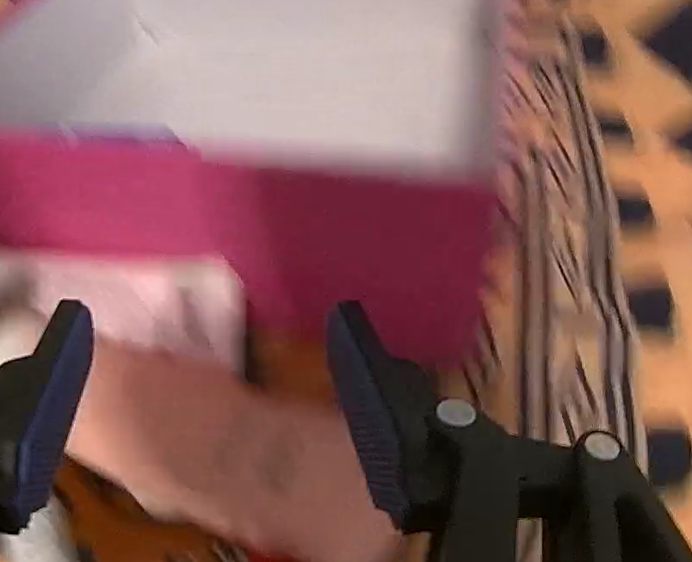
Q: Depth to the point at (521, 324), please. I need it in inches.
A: 8.4in
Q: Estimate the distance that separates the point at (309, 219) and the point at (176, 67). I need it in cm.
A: 27.1cm
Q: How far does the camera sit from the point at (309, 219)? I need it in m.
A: 0.148m
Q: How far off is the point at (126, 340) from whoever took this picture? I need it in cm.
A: 19.7cm
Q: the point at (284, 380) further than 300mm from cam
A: Nope
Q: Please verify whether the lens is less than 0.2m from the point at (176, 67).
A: Nope
